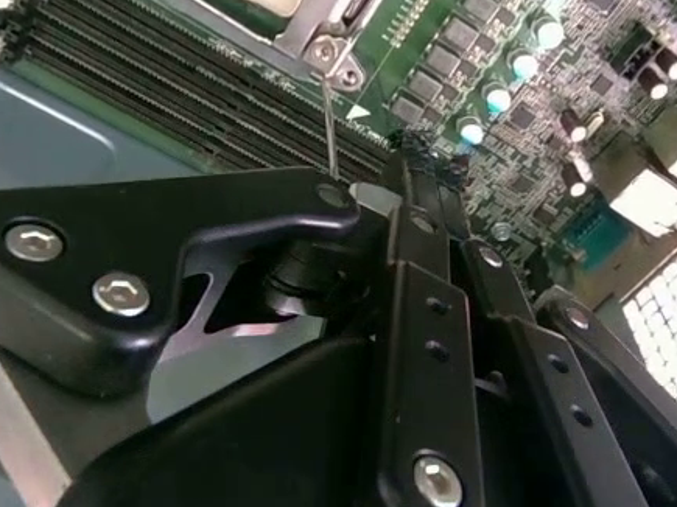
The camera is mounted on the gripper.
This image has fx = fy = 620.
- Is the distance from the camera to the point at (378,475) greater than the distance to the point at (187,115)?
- nope
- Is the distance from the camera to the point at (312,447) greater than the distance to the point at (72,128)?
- nope
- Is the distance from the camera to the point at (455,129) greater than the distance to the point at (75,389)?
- yep
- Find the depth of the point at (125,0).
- approximately 20 cm
